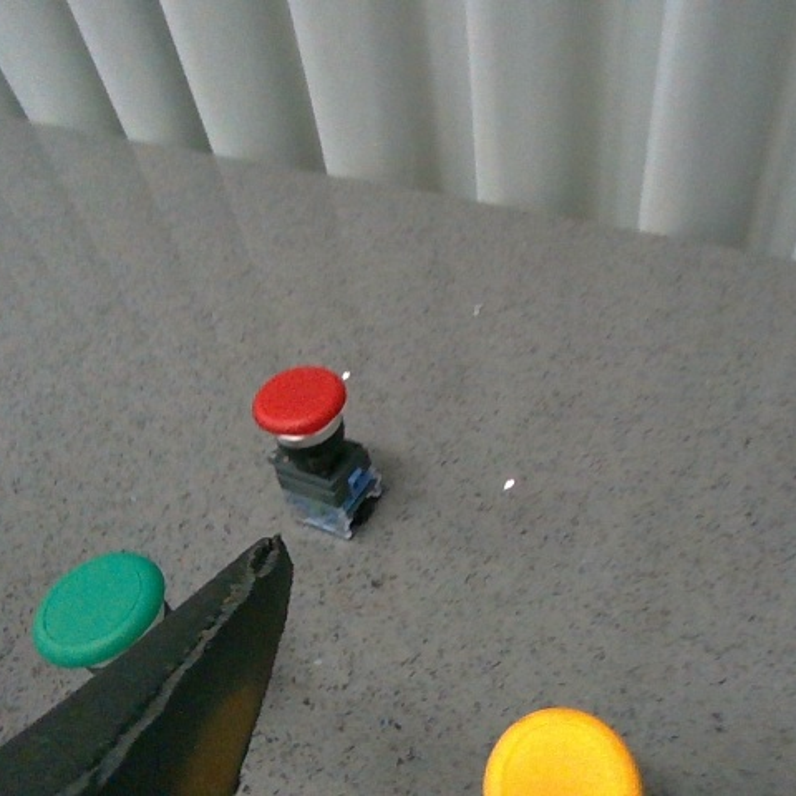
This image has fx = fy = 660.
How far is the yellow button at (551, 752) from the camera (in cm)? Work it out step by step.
Actual span ≈ 3.4 cm
Opposite edges: (493, 752), (629, 752)
Span in pixels = 629 - 493 = 136 px
Depth = focal length × actual span / span in pixels = 660 × 3.4 / 136 = 16.5 cm
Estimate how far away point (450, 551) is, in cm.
29.8
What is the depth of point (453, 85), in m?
0.528
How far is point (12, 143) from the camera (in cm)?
68.5
